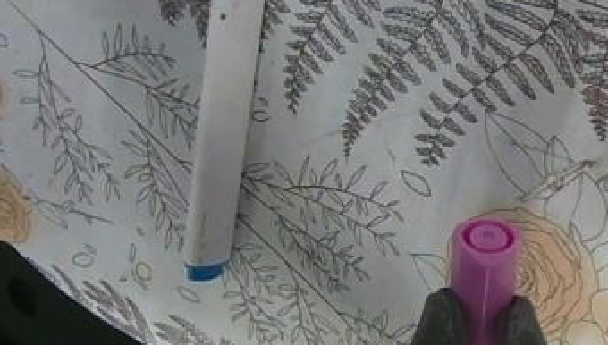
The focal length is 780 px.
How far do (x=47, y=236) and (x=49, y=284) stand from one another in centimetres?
11.9

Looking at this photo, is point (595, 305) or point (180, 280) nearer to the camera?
point (595, 305)

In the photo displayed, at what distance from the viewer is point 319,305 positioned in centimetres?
22.9

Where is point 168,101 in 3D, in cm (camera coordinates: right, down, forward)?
(-3.5, -1.9, 23.0)

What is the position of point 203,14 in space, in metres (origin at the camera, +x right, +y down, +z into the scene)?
(-0.024, -0.040, 0.215)

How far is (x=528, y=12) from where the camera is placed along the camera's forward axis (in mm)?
171

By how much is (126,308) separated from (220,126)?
8.7cm

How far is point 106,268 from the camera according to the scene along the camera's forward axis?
0.875ft

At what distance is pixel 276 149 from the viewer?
0.715 feet

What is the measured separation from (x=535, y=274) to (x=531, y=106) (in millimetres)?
44

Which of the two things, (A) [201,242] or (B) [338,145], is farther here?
(A) [201,242]

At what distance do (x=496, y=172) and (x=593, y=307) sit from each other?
4.3 cm

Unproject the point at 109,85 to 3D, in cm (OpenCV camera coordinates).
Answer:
(-5.2, -2.4, 23.9)

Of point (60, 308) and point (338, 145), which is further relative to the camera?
point (338, 145)

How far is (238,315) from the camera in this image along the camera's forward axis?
246 millimetres

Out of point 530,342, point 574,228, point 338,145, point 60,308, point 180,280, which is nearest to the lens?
point 530,342

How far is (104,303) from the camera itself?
0.273 metres

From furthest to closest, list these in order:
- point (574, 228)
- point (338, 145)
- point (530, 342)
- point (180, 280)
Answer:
point (180, 280), point (338, 145), point (574, 228), point (530, 342)

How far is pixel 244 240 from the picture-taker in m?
0.235

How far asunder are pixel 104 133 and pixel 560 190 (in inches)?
5.33

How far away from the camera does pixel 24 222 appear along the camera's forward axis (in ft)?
0.910

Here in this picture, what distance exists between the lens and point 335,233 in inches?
8.58

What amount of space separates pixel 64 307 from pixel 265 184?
7.6 cm
